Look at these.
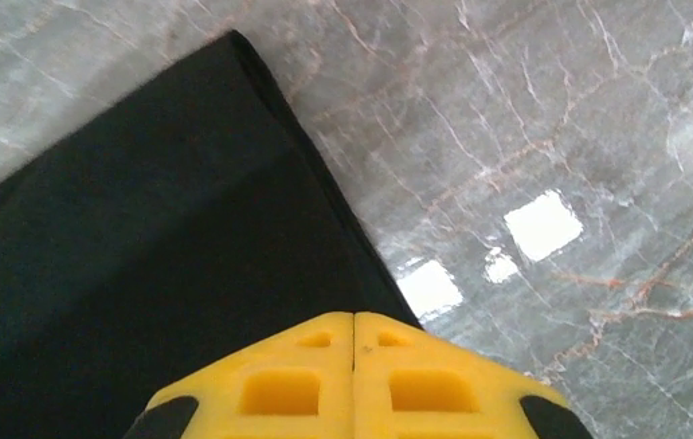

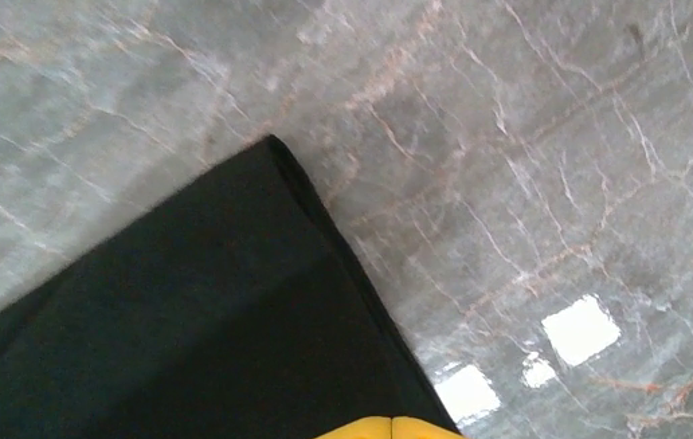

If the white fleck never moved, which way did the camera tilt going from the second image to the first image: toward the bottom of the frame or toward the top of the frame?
Toward the bottom of the frame
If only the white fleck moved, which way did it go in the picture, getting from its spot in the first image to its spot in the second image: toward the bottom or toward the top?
Toward the bottom
